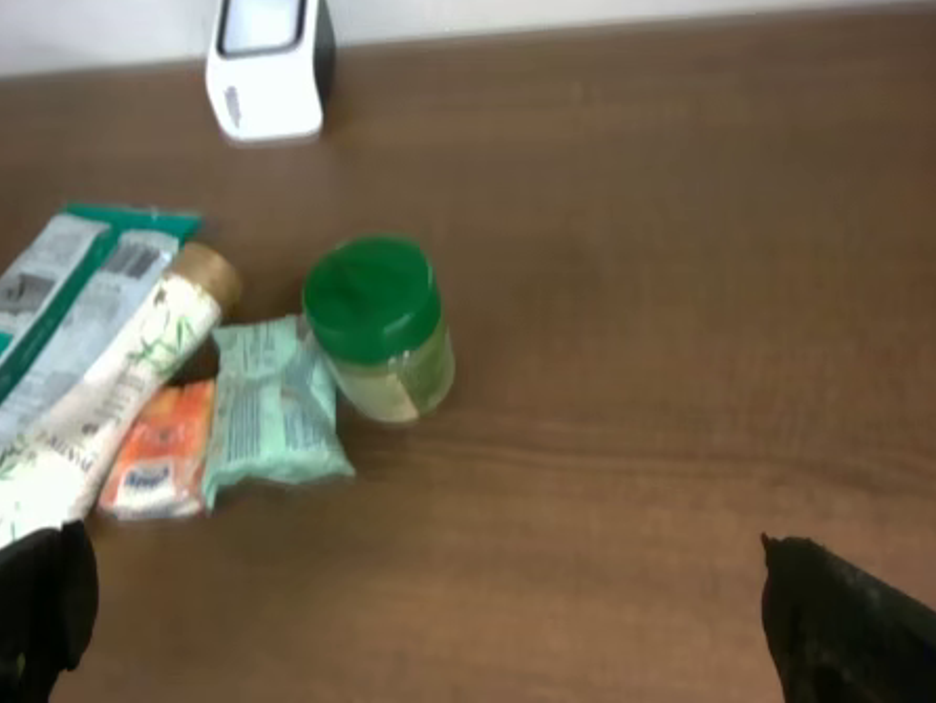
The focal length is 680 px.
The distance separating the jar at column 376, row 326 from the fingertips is 22.6 cm.
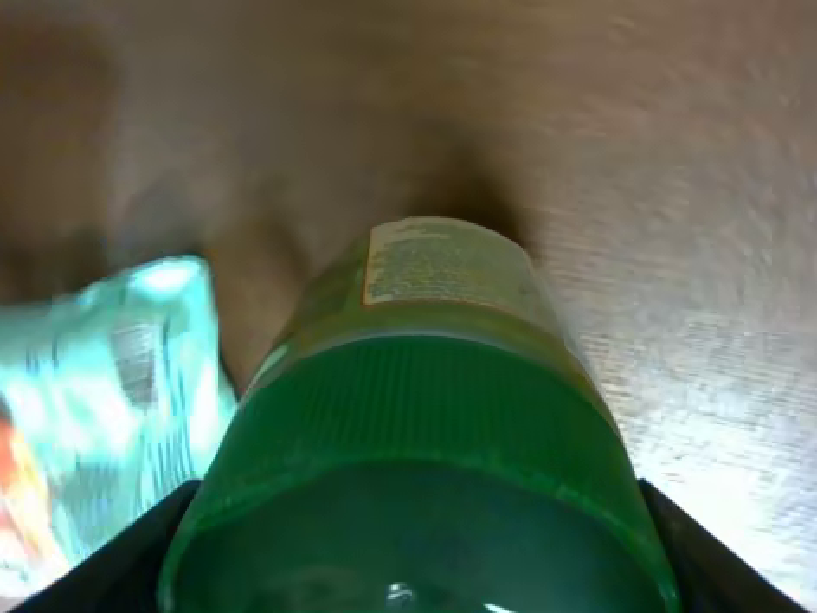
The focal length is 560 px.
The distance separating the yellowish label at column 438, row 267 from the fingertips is 4.3 cm.
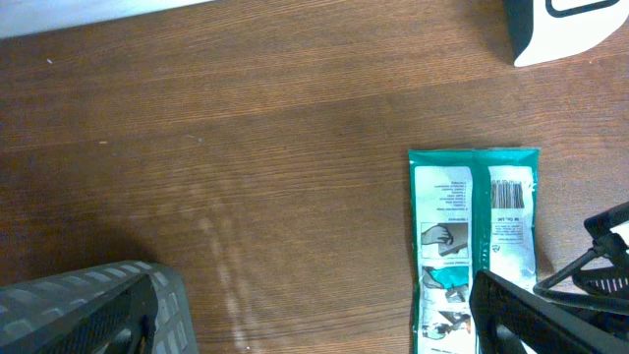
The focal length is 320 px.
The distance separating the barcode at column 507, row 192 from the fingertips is 32.7 cm.
